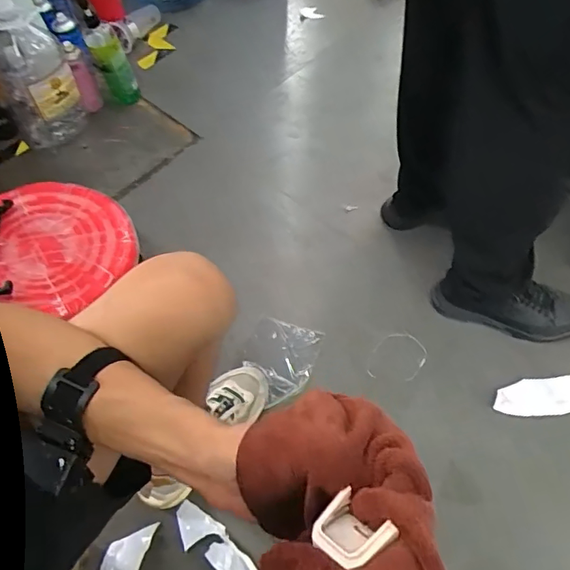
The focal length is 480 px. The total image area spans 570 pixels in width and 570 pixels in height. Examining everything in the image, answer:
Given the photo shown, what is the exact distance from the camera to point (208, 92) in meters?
1.343

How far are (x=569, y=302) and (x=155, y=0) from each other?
137.5cm

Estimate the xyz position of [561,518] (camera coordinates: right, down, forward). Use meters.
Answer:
(0.435, 0.366, 0.774)

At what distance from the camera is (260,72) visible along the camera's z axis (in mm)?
1435

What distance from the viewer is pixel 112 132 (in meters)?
1.233

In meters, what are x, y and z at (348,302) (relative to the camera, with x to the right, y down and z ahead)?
(0.135, 0.037, 1.032)

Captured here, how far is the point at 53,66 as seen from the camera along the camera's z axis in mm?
1099

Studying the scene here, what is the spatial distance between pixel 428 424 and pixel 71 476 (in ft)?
2.176

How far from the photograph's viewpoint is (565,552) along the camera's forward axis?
2.475 ft

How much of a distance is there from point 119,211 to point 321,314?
1.486 ft

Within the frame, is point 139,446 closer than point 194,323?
Yes

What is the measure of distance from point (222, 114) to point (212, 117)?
3.7 cm

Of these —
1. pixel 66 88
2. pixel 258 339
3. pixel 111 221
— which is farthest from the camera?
pixel 66 88

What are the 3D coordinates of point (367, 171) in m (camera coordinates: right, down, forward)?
(0.193, -0.266, 1.126)

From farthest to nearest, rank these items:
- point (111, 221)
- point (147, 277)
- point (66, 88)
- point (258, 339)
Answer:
point (66, 88) > point (258, 339) > point (111, 221) > point (147, 277)

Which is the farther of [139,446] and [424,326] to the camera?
[424,326]

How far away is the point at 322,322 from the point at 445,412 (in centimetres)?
29.0

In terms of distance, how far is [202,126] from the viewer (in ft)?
4.202

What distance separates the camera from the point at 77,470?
35.9 centimetres

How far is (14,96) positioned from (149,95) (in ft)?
1.123

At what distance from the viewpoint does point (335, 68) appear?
129.3 cm

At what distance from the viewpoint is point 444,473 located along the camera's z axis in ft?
2.678
